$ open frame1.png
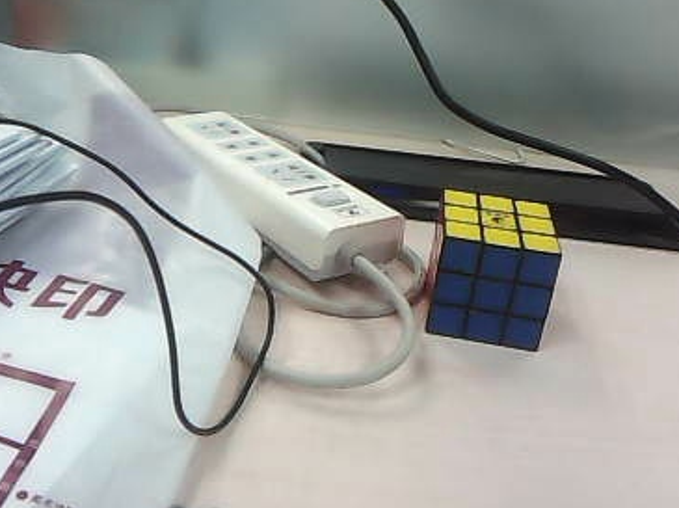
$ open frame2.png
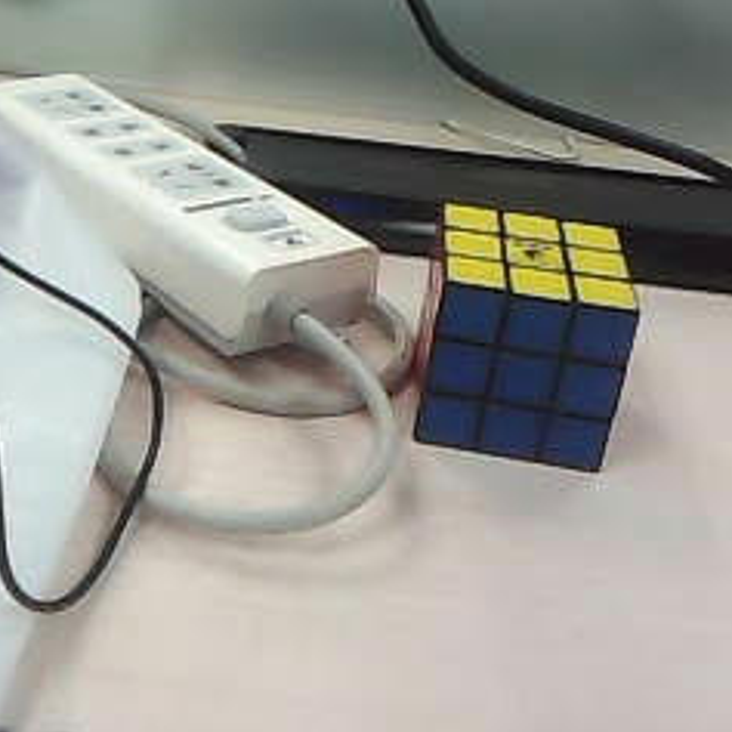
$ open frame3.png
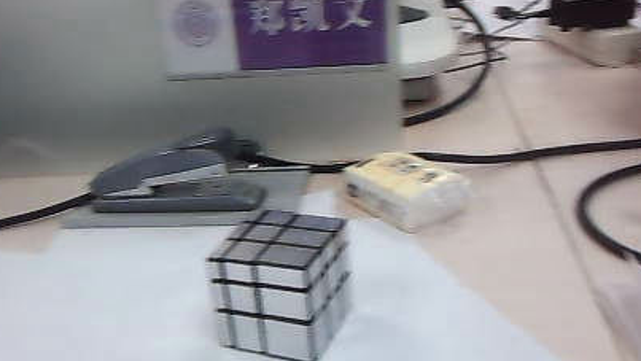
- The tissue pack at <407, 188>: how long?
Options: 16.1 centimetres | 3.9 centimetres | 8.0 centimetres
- 8.0 centimetres
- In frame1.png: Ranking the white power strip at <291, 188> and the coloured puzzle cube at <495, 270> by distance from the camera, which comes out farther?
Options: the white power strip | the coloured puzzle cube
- the white power strip
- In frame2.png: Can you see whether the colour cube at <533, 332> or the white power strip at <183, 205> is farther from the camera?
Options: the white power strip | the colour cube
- the white power strip
